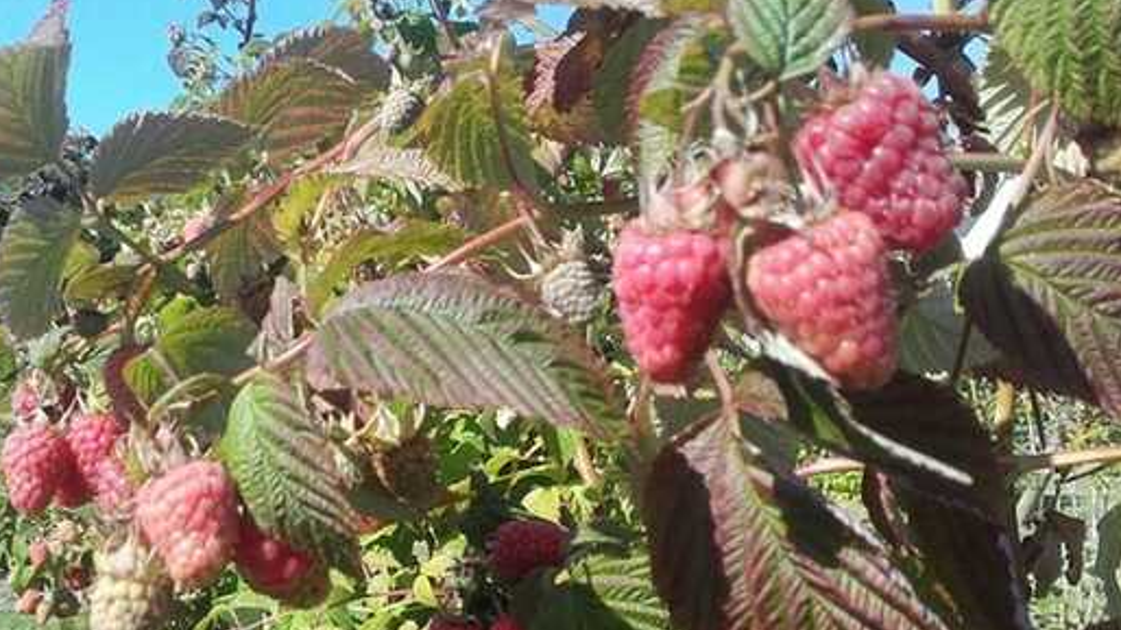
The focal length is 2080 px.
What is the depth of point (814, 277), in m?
0.28
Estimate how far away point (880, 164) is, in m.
0.30
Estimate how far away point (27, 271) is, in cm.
39.1
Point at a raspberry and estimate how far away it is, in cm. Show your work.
Pixel: (886, 160)
Edges: (838, 105), (945, 236)
Apparent size = sqrt((945 - 838)**2 + (236 - 105)**2) = 169 px
Physical size ~ 2.4 cm
Depth = focal length * physical size / apparent size = 2080 * 2.4 / 169 = 29.5 cm
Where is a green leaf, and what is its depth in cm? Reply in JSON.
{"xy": [786, 591], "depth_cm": 31.3}
